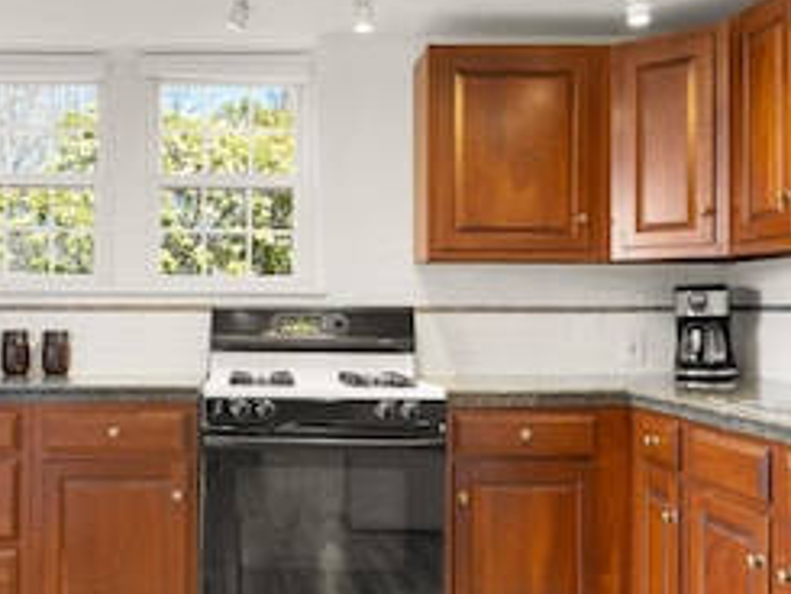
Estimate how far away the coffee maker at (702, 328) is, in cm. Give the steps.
Edges: (704, 284), (706, 384)
True span: about 35.4 cm
Apparent span = sqrt((706 - 704)^2 + (384 - 284)^2) = 100 px
Focal length: about 1010 px
Distance = focal length * true span / apparent span = 1010 * 35.4 / 100 = 357.5 cm
